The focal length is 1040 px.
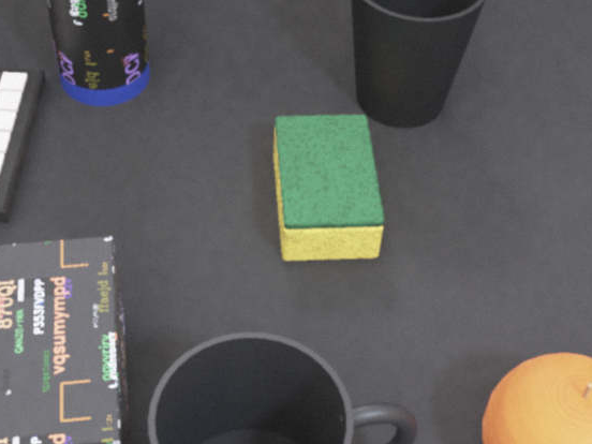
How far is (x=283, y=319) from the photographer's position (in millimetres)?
609

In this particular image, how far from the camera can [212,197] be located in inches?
26.26

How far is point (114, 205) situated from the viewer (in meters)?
0.659

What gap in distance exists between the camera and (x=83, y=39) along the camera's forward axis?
26.43 inches

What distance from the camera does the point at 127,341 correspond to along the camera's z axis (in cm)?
59.4

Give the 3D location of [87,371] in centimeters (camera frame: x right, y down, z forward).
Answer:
(-9.9, 7.1, 49.5)

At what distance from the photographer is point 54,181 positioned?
0.670 metres

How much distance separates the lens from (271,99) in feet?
2.389

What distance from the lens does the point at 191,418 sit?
523 millimetres

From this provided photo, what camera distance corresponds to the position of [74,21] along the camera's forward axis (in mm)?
662

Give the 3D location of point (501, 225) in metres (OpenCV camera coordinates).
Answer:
(0.130, 0.002, 0.662)

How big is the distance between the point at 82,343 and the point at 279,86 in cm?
29.4

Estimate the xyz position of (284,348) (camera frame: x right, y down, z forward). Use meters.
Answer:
(-0.005, 0.059, 0.492)

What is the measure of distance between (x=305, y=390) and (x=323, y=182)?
0.161m
